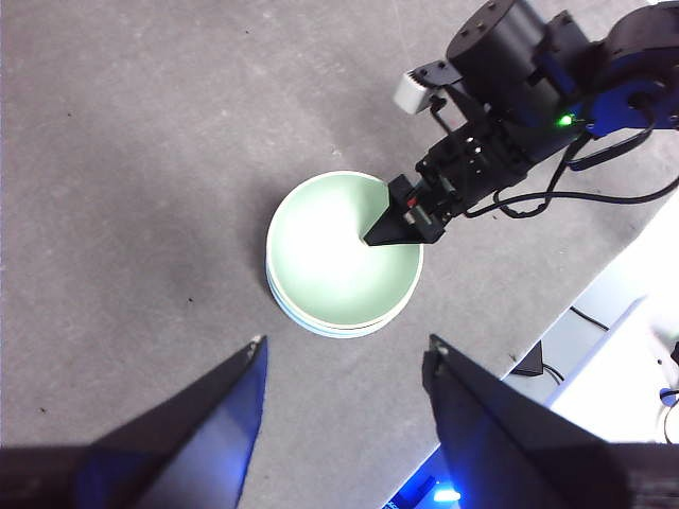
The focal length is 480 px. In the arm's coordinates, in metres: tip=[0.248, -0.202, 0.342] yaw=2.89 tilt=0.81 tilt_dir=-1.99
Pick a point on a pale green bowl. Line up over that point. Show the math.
Pale green bowl: at (337, 281)
Spot straight below the gripper: (285, 442)
Gap right in the picture ≈ 0.037 m
Gap up in the picture ≈ 0.130 m
Picture right, in the arm's axes = (cos(yaw), sin(yaw)) = (cos(2.89), sin(2.89)) = (-0.969, 0.249)
Picture up, in the arm's axes = (-sin(yaw), cos(yaw)) = (-0.249, -0.969)
Move = gap right · picture right + gap up · picture up = 0.037 · (-0.969, 0.249) + 0.130 · (-0.249, -0.969) = (-0.068, -0.117) m
Target = tip + move = (0.248, -0.202) + (-0.068, -0.117) = (0.180, -0.319) m
Length of the move = √((-0.068)² + (-0.117)²) = 0.135 m
Lined up before the move (within 0.02 m)? 0.135 ≥ 0.02, so no
